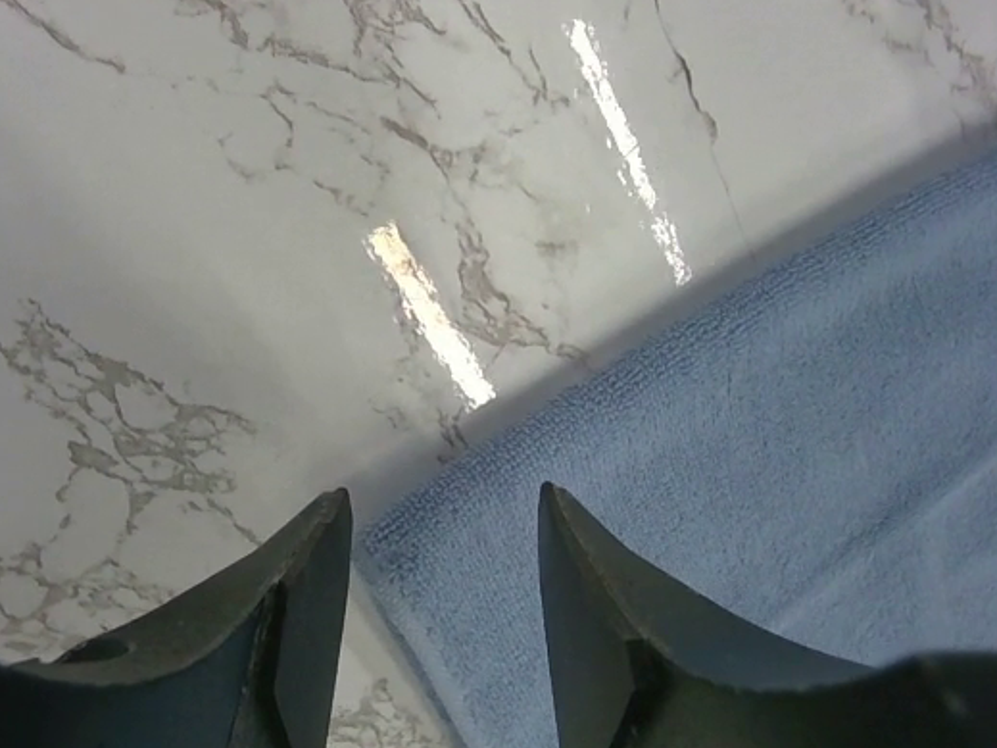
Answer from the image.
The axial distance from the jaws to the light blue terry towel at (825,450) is five centimetres.
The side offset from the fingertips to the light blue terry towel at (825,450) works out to eleven centimetres right.
